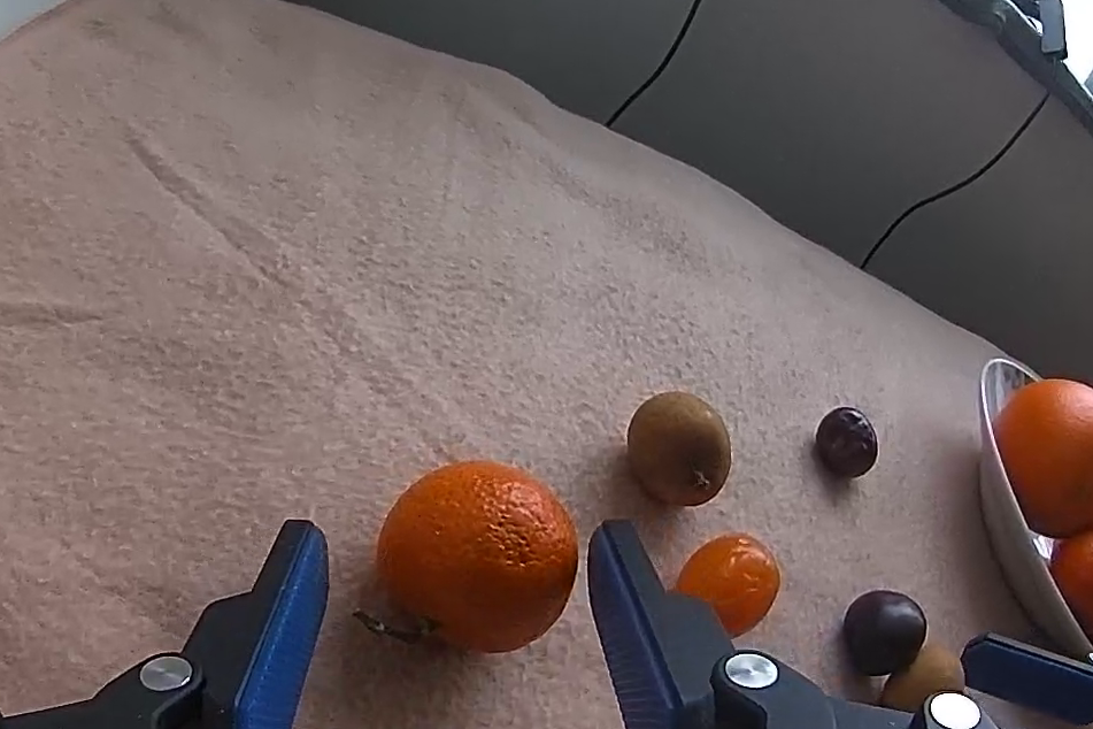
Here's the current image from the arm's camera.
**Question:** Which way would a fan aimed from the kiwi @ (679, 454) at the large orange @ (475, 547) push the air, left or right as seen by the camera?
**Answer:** left

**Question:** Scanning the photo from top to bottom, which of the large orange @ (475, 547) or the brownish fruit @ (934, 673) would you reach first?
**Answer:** the large orange

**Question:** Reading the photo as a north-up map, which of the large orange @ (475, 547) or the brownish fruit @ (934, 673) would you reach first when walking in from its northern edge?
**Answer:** the large orange

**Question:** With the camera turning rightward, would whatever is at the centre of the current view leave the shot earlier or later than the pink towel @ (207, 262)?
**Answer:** later

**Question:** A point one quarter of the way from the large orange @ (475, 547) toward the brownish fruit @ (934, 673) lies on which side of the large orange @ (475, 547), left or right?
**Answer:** right

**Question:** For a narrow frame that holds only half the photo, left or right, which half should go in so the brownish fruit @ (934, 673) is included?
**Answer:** right

